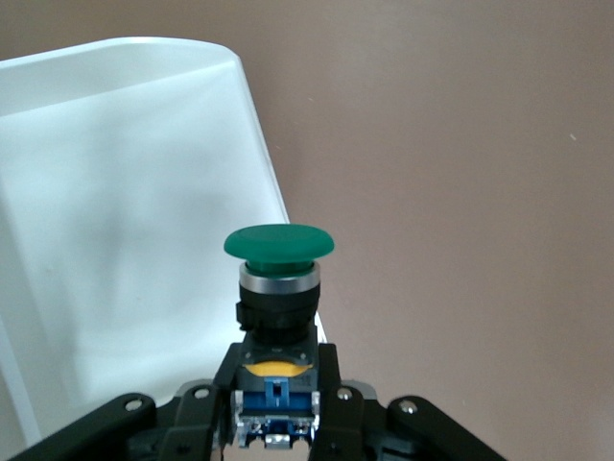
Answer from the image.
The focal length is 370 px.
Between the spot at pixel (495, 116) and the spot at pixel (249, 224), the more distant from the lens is the spot at pixel (495, 116).
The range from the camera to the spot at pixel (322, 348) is 6 inches.
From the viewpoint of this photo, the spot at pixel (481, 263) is 16 inches away.
